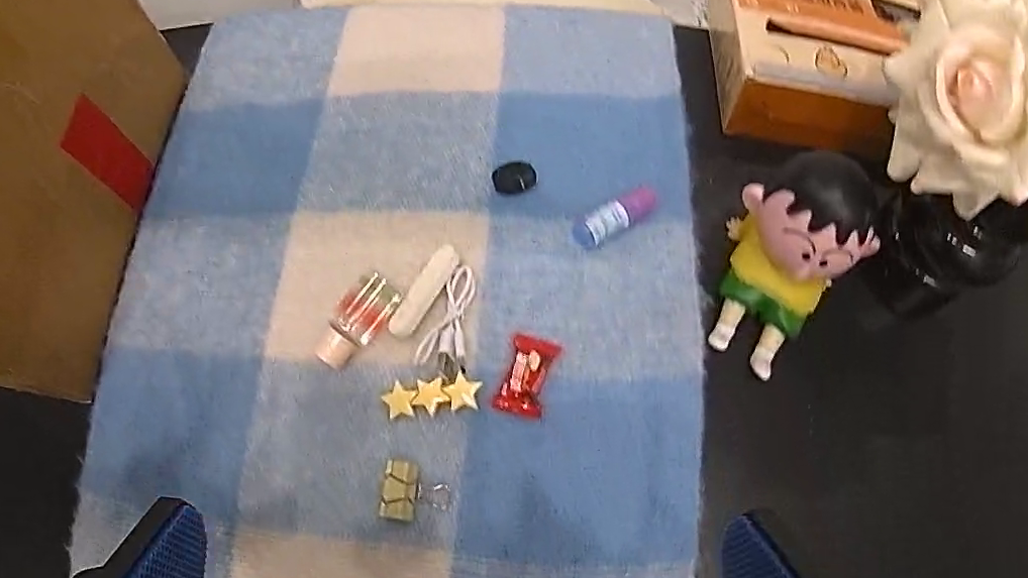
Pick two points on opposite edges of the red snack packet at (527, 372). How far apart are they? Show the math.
Physical size ≈ 4.5 cm
Opposite edges: (514, 414), (538, 338)
Size in the image = √((538 − 514)² + (414 − 338)²) = 80 px
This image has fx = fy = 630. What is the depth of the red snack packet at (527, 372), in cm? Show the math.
Distance from the camera = focal length × physical size / size in the image = 630 × 4.5 / 80 = 35.4 cm
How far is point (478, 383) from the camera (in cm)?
34.5
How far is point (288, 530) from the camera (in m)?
0.343
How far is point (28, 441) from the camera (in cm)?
38.6
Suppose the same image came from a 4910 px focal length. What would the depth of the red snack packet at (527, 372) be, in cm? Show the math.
Distance from the camera = focal length × physical size / size in the image = 4910 × 4.5 / 80 = 276.2 cm
